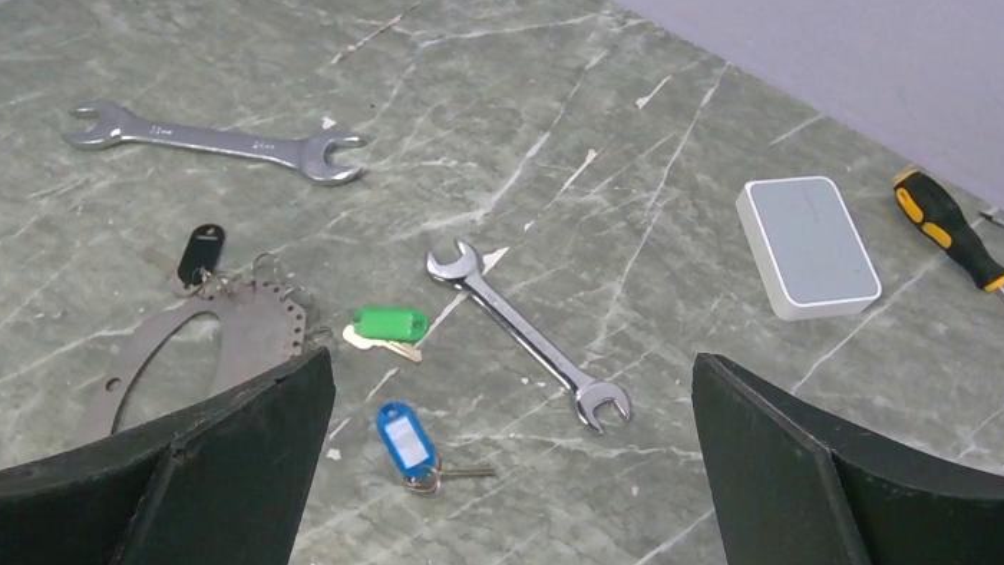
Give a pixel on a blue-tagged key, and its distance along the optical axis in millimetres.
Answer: 406,436, 369 millimeters
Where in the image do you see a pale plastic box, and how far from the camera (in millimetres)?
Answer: 809,245, 430 millimeters
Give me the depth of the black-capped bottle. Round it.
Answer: black-capped bottle not visible
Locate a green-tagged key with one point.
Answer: 390,324
